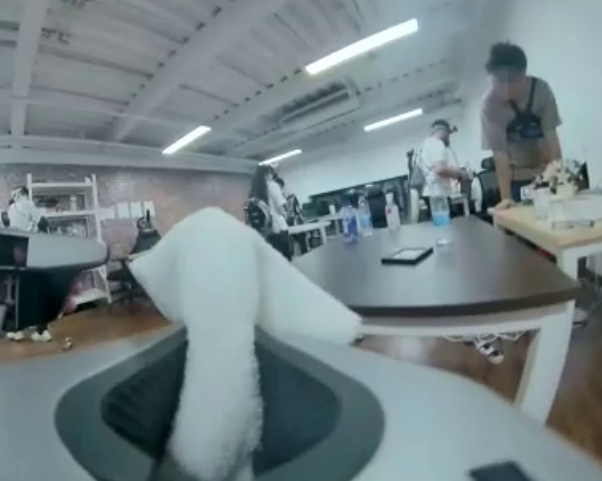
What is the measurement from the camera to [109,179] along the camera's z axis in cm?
330.7

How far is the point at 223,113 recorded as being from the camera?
3.956m

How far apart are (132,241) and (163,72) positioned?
2.989 meters

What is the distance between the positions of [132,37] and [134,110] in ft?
4.098

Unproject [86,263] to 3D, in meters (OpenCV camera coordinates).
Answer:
(-0.190, 0.028, 0.163)

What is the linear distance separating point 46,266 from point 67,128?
15.180 ft

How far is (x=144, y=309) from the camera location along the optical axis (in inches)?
107.33

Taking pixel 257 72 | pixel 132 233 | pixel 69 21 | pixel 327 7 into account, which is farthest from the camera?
pixel 132 233

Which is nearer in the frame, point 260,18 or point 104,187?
point 260,18

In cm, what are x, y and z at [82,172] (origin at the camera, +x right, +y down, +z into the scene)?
(-366.6, -108.5, 286.5)

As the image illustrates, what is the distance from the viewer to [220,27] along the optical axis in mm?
1709

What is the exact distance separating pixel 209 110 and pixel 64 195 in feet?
9.641

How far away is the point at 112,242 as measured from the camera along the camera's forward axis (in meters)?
3.311

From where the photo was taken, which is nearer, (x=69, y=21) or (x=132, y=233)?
(x=69, y=21)

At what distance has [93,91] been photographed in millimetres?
1999

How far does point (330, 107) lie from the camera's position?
166.03 inches

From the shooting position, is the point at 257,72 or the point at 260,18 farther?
the point at 257,72

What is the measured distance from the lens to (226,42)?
1829 mm

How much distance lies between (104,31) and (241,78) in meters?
2.034

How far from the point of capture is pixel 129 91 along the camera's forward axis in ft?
7.719

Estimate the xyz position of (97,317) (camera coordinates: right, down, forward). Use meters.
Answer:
(-2.504, 1.120, 2.353)

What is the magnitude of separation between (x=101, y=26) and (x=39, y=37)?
63.4 centimetres

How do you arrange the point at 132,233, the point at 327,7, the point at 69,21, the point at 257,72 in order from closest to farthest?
the point at 69,21 → the point at 327,7 → the point at 257,72 → the point at 132,233
